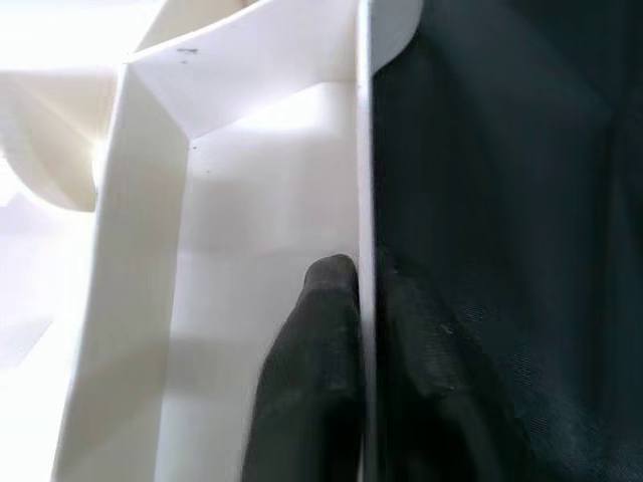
est. distance the surface at (89,413) to the surface at (256,208) ... 0.08 meters
the surface at (605,228) to the surface at (100,367) dist ... 0.15 meters
est. distance the surface at (427,27) to the surface at (594,439) ... 0.14 meters
distance from camera to the surface at (282,86) ... 0.15 meters
